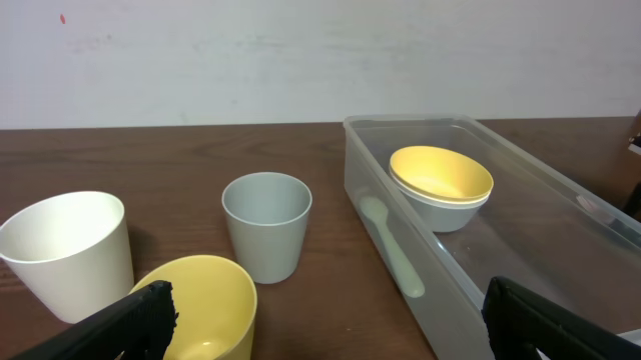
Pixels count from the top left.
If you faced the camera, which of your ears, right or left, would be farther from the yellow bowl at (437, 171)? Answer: Right.
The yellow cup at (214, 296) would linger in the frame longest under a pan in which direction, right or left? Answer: Left.
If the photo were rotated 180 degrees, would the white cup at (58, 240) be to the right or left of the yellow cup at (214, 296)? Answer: Right.
